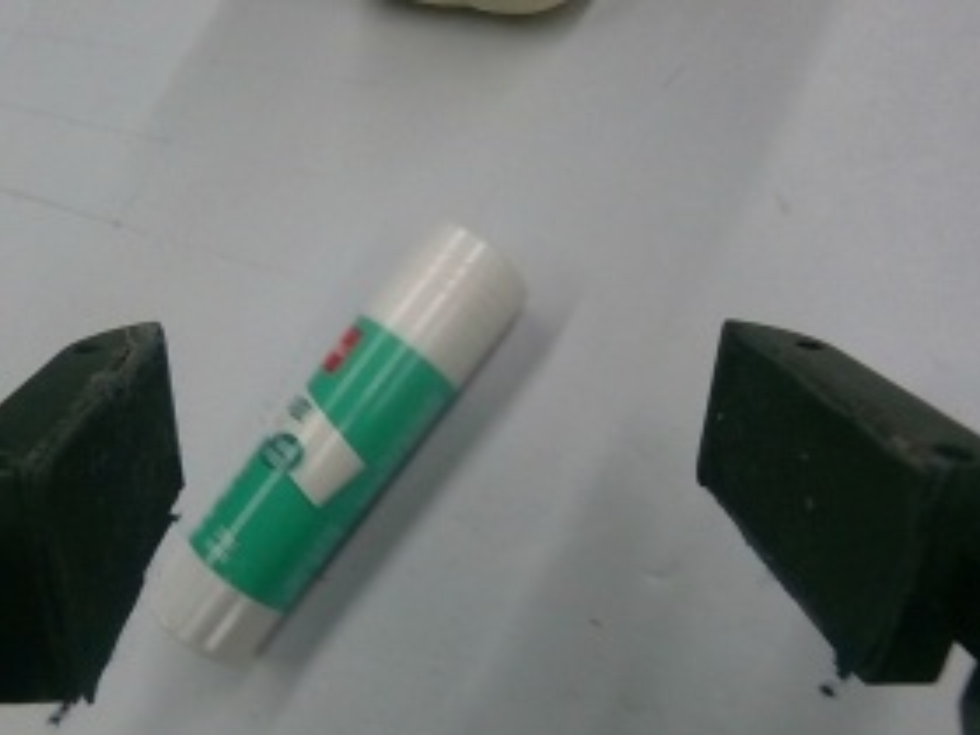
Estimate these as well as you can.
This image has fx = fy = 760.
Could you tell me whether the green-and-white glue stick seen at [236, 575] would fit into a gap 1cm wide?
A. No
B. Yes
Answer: A.
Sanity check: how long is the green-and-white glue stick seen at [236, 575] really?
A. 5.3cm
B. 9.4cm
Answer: B.
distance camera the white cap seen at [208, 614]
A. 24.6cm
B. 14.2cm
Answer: B.
